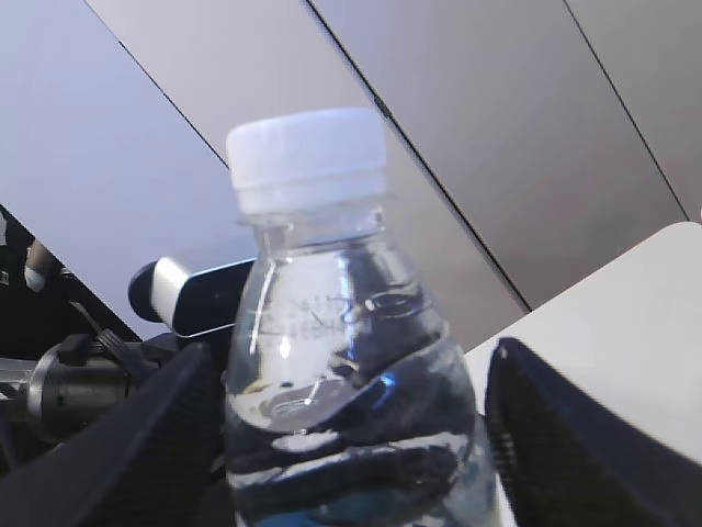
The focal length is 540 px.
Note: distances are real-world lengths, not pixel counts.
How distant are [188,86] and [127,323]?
59.3 centimetres

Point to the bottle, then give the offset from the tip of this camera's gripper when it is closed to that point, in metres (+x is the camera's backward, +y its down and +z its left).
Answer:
[330, 331], offset (0.022, -0.009, 0.003)

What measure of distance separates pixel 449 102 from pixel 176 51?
592 mm

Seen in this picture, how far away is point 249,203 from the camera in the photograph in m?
0.10

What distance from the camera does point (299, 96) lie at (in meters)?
1.18

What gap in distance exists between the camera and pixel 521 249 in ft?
4.24

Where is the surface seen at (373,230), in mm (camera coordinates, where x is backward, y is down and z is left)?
(-109, -3, -4)

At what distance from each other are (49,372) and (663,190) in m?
1.33

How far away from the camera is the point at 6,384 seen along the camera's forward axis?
34.2 cm

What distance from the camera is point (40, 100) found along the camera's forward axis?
1.15 metres

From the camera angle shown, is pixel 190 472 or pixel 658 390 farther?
pixel 658 390

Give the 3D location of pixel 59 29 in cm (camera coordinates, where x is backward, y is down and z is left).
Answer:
(-110.6, -43.5, 59.9)

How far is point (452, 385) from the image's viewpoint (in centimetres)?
10.6

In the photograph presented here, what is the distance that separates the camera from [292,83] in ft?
3.84

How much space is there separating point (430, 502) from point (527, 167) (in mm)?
1217

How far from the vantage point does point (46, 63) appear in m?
1.13

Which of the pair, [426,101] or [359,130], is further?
[426,101]

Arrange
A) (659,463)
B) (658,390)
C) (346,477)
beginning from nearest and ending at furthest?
(659,463) → (346,477) → (658,390)
